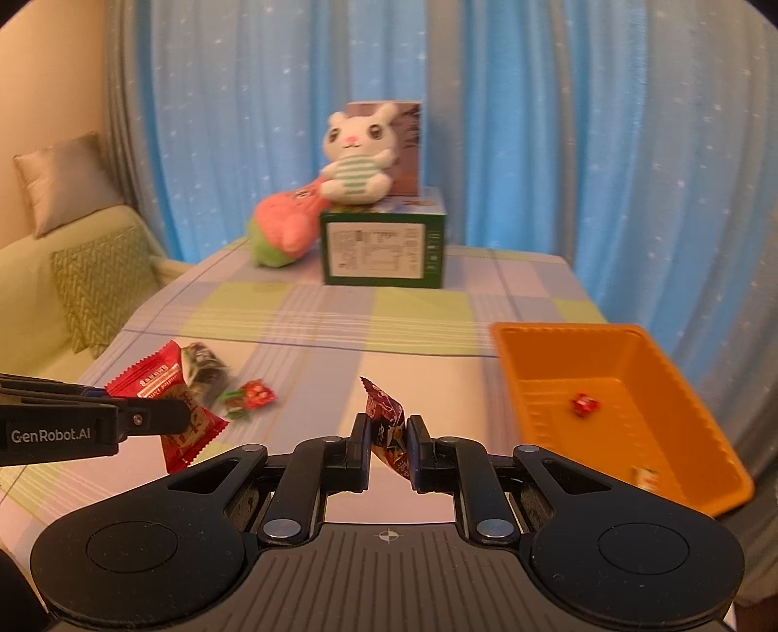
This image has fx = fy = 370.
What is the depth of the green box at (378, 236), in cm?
59.6
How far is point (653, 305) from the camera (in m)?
0.72
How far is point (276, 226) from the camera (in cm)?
62.8
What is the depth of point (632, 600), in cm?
3.3
